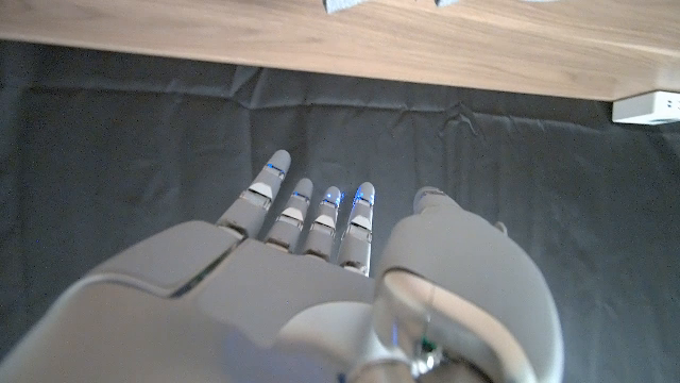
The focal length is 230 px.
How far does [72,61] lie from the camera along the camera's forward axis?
0.321m

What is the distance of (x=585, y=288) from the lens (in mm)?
531

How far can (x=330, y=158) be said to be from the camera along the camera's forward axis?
1.306 ft

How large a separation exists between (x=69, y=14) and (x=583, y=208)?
90.4 centimetres

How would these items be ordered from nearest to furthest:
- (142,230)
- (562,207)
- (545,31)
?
(545,31), (142,230), (562,207)

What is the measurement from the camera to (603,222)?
1.766ft

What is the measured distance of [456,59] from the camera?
1.170ft

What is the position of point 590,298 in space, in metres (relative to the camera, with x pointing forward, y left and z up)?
(0.535, -0.579, -0.212)

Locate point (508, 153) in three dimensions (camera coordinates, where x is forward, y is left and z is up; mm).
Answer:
(475, -348, 81)

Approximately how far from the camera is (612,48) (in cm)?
32.8

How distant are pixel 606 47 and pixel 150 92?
0.644 meters

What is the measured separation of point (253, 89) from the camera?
370mm

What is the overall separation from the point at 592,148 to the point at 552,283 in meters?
0.295

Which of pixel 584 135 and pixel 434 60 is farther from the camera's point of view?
pixel 584 135

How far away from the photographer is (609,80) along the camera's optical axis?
430 mm

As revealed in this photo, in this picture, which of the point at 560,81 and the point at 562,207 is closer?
the point at 560,81

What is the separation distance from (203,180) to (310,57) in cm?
23.4
